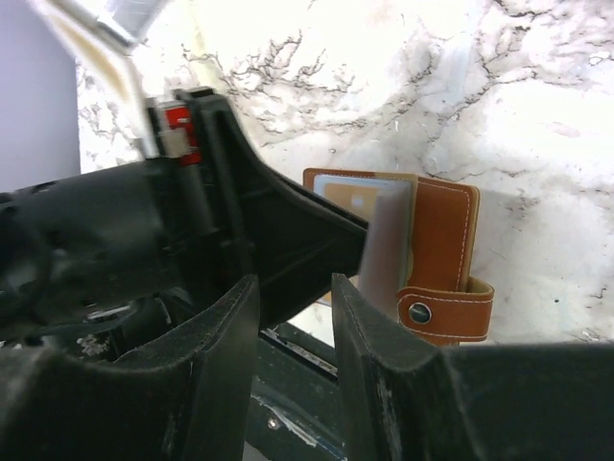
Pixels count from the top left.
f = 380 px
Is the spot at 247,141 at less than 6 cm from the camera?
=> No.
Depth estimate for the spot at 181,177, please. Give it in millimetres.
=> 133
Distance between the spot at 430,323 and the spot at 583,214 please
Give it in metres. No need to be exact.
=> 0.09
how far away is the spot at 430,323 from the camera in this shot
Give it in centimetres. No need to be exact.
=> 19
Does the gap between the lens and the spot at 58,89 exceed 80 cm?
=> No.
